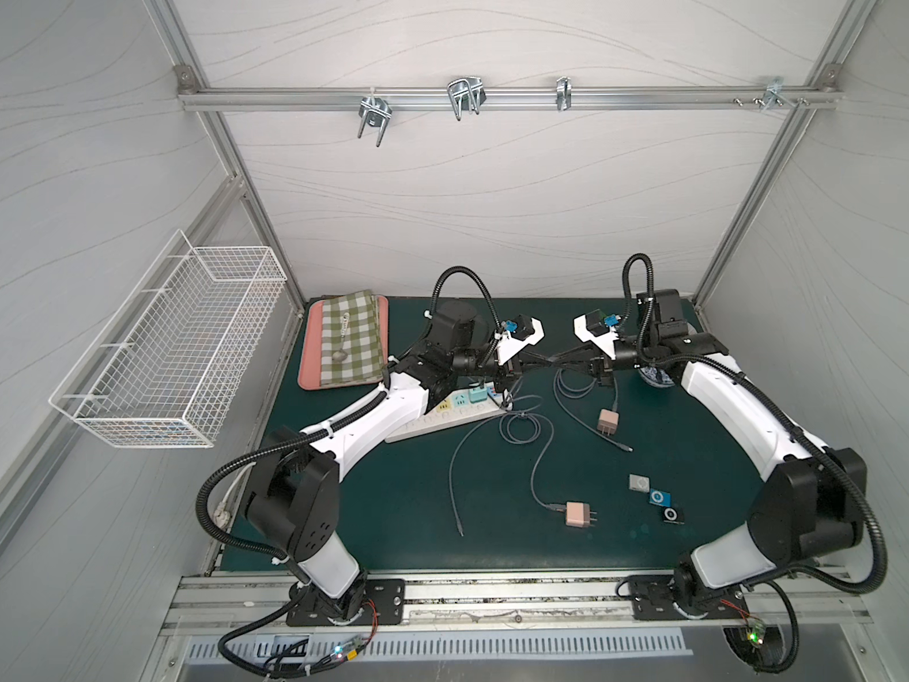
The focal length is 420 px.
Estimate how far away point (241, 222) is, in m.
0.99
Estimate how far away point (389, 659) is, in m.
0.70
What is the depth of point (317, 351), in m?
1.10
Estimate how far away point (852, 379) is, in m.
0.77
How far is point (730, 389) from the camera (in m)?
0.54
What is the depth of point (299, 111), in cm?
84.0
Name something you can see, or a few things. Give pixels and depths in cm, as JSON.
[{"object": "grey cable on teal charger", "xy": [452, 501], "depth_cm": 87.4}, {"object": "silver mp3 player", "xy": [636, 482], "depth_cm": 89.0}, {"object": "pink charger", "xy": [578, 514], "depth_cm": 82.8}, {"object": "aluminium front rail", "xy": [807, 605], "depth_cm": 75.4}, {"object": "metal crossbar", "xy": [198, 99], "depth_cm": 79.0}, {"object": "white wire basket", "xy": [169, 366], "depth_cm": 69.3}]
